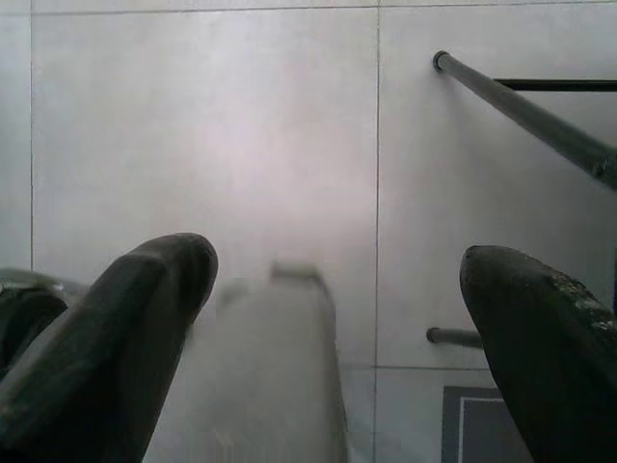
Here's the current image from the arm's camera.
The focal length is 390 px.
Operator: How far is the spot at pixel (386,287) located from the spot at pixel (317,82)?
(a) 353 mm
(b) 163 mm
Robot: a
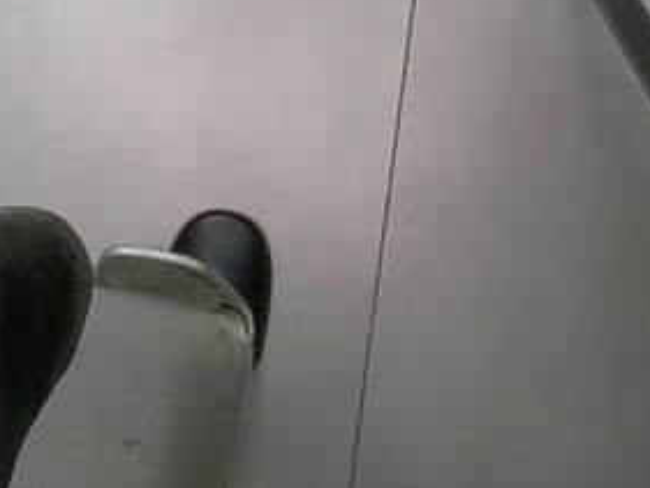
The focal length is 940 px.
Operator: How far is the spot at pixel (530,429) located from the spot at pixel (461,482)?
(a) 16 mm
(b) 31 mm
(c) 60 mm
Robot: c
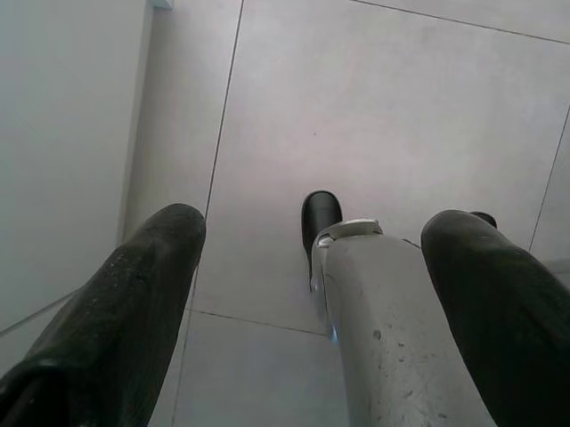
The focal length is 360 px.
Operator: How far is the spot at pixel (127,115) located from the spot at pixel (98,128)?
(a) 66 mm
(b) 41 mm
Robot: a
